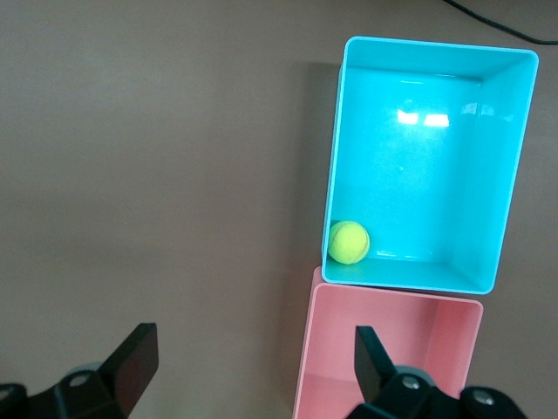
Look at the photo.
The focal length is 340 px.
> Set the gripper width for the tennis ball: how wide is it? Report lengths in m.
Roughly 0.062 m
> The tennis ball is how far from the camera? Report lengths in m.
Roughly 0.503 m
